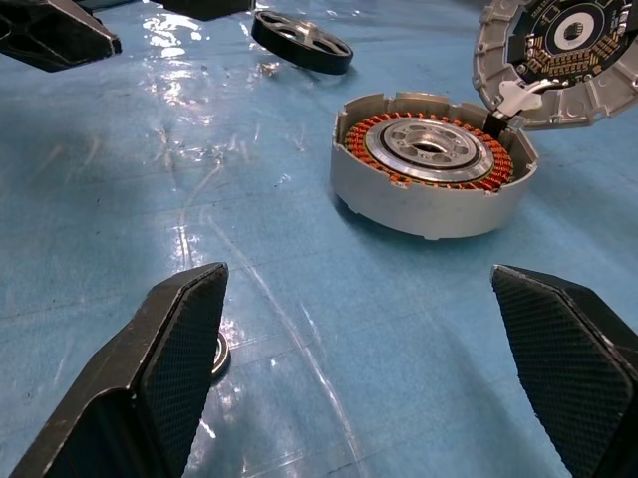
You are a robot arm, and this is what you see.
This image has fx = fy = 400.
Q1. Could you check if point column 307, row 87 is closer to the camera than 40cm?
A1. Yes.

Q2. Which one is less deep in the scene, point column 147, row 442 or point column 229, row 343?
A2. Point column 147, row 442.

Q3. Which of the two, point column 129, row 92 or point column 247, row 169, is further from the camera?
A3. Point column 129, row 92.

